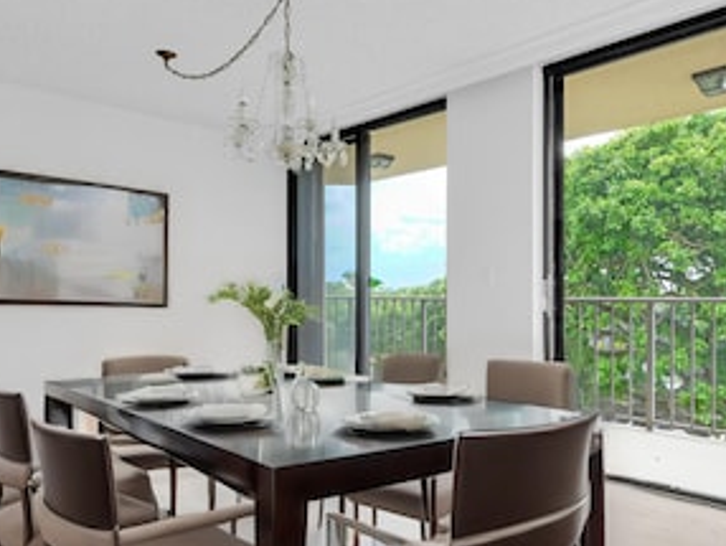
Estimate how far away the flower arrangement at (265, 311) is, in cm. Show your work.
Edges: (225, 282), (292, 331)
Real size ≈ 26.8 cm
Size in the image = √((292 - 225)² + (331 - 282)²) = 83 px
Focal length ≈ 660 px
Depth = focal length × real size / size in the image = 660 × 26.8 / 83 = 213.1 cm
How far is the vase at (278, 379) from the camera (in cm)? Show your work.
Edges: (282, 328), (282, 419)
Real size ≈ 28.8 cm
Size in the image = 419 - 328 = 91 px
Depth = focal length × real size / size in the image = 660 × 28.8 / 91 = 208.9 cm
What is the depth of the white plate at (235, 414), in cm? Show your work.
Edges: (192, 414), (269, 414)
Real size ≈ 21.5 cm
Size in the image = 269 - 192 = 77 px
Depth = focal length × real size / size in the image = 660 × 21.5 / 77 = 184.3 cm
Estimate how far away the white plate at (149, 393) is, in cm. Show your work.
Edges: (118, 399), (190, 392)
Real size ≈ 24.4 cm
Size in the image = √((190 - 118)² + (399 - 392)²) = 72 px
Depth = focal length × real size / size in the image = 660 × 24.4 / 72 = 223.7 cm
